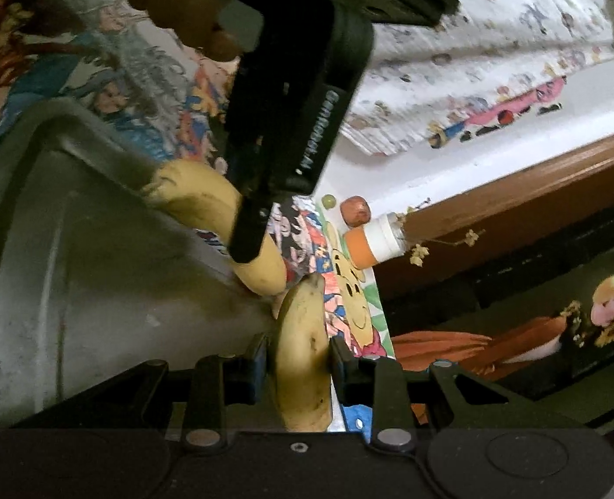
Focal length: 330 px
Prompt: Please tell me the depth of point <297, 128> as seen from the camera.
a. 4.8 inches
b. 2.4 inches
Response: a. 4.8 inches

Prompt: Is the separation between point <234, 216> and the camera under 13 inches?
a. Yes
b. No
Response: a. Yes

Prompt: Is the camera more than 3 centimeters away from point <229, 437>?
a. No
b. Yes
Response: b. Yes

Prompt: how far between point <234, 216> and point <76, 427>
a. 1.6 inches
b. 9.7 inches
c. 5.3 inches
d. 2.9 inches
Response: c. 5.3 inches

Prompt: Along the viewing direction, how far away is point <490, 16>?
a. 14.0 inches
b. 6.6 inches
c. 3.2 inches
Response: a. 14.0 inches

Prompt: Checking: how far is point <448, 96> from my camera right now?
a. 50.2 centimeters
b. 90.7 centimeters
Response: a. 50.2 centimeters

